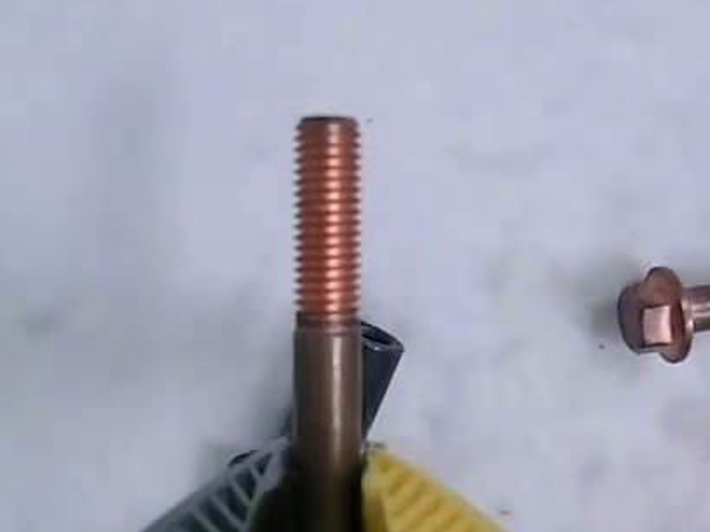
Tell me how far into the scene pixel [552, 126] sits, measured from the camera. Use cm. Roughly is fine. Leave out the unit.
17

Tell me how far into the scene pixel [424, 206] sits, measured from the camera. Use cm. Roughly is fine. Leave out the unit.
17

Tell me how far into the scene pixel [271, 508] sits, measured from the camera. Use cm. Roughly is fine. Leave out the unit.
11

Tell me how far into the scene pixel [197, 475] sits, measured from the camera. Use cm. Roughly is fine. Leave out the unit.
18

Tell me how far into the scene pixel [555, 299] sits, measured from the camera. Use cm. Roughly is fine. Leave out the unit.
17

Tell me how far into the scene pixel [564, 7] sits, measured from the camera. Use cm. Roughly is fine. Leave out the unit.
16

